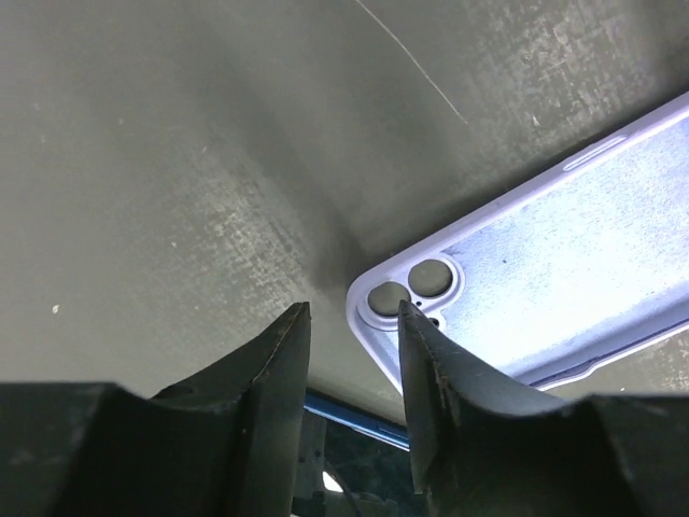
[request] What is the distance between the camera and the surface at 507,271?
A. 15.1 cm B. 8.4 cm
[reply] A
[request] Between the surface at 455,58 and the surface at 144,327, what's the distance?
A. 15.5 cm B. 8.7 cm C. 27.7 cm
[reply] A
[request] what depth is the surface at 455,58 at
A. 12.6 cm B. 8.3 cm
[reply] A
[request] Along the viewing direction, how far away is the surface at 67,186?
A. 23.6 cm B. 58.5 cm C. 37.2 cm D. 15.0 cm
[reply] D
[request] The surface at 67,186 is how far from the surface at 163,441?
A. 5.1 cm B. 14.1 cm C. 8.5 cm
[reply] B
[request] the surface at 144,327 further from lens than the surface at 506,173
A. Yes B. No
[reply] A
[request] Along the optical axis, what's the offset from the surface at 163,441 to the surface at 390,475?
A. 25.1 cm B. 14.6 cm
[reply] B
